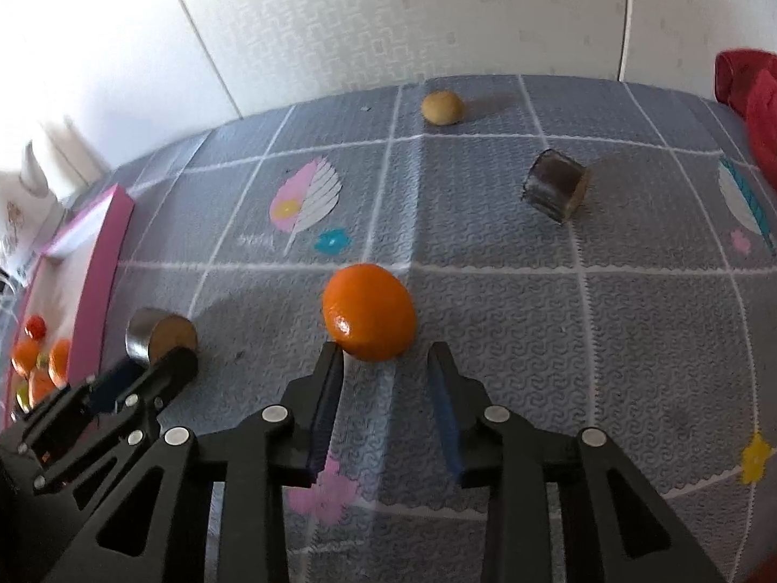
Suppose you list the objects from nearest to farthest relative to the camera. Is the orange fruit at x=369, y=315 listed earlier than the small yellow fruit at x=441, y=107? Yes.
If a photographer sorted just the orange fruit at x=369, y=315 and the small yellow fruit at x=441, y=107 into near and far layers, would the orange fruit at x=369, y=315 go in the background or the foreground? The foreground.
